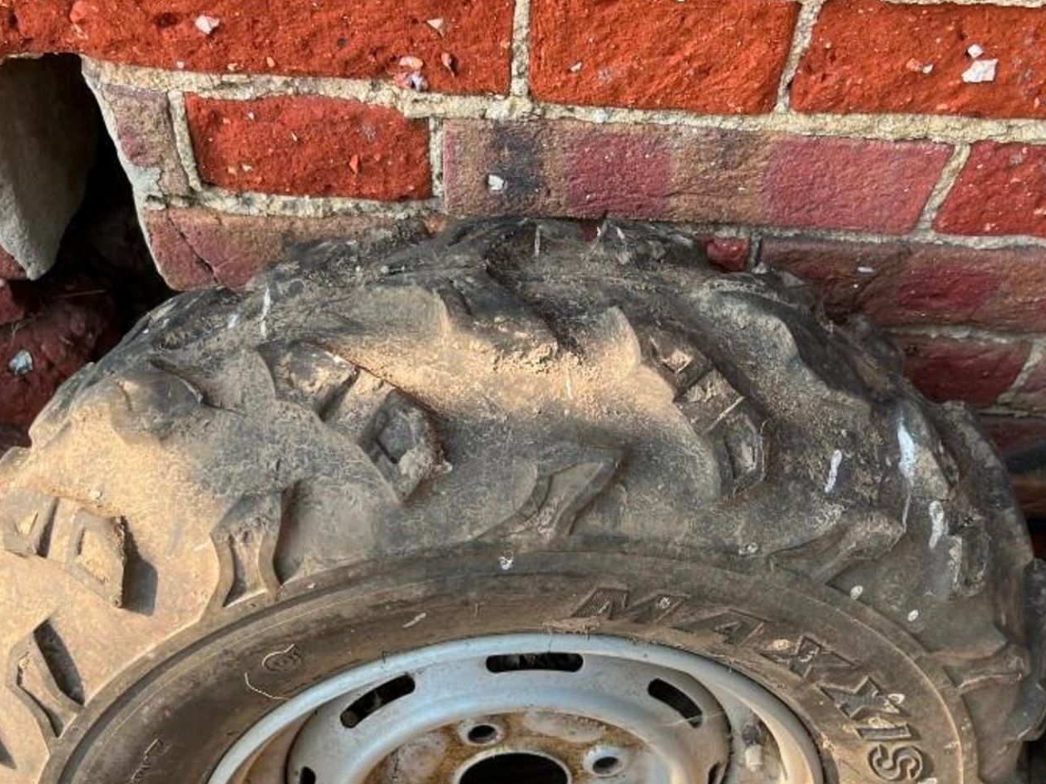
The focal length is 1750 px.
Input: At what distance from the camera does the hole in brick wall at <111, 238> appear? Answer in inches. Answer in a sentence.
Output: Looking through the camera, the hole in brick wall at <111, 238> is about 36.5 in away.
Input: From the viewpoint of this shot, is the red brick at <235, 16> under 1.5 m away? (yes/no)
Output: Yes.
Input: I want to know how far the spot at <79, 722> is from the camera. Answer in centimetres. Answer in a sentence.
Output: The z-distance from the camera to the spot at <79, 722> is 71.9 cm.
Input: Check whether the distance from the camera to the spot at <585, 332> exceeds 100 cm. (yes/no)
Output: No.
